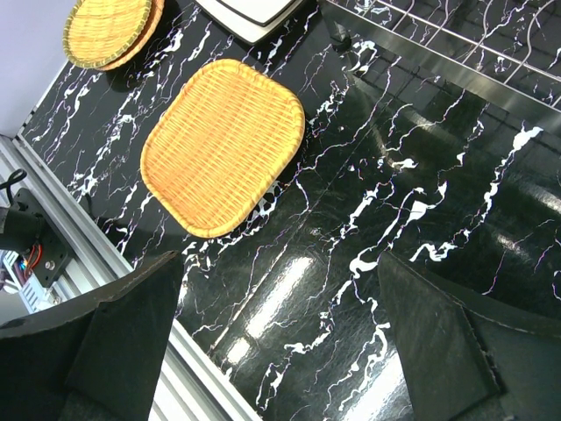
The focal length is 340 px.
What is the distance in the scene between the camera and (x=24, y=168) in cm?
61.5

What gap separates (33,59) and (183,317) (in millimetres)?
631

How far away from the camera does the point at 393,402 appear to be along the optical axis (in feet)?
0.963

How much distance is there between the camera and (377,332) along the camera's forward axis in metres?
0.312

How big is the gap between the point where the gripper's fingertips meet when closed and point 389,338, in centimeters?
20.6

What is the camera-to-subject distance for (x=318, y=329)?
13.17 inches

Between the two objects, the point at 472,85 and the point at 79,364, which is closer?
the point at 79,364

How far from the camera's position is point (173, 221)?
441 mm

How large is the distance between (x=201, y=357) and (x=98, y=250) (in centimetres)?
23.0

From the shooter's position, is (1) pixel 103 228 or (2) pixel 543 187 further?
(1) pixel 103 228

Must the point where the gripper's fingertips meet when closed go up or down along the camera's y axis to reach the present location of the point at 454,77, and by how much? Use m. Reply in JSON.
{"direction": "up", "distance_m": 0.135}

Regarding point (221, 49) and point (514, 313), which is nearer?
point (514, 313)

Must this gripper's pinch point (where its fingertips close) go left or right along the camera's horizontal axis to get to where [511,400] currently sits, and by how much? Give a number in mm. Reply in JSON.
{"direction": "right", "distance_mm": 46}

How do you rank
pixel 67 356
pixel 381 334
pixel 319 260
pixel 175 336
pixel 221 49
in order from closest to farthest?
pixel 67 356 → pixel 381 334 → pixel 319 260 → pixel 175 336 → pixel 221 49

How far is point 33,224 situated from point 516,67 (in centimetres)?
65.5

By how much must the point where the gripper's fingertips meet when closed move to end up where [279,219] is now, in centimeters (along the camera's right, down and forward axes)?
(-0.4, -1.3, 23.1)

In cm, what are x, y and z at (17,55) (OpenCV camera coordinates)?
(-51.1, -30.3, 65.0)

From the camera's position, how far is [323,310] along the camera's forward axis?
337 millimetres

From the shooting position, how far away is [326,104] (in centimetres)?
39.0

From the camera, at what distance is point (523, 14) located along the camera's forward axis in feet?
1.067

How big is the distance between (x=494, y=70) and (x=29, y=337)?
394 millimetres

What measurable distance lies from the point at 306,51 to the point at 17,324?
0.422 meters

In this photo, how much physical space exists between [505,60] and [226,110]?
0.305 m

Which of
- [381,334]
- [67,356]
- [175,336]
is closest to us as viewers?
[67,356]

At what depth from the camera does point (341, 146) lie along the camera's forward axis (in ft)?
1.217

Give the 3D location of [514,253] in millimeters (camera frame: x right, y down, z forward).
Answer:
(192, 32, 283)

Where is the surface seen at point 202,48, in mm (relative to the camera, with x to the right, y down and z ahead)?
(-118, -241, 497)
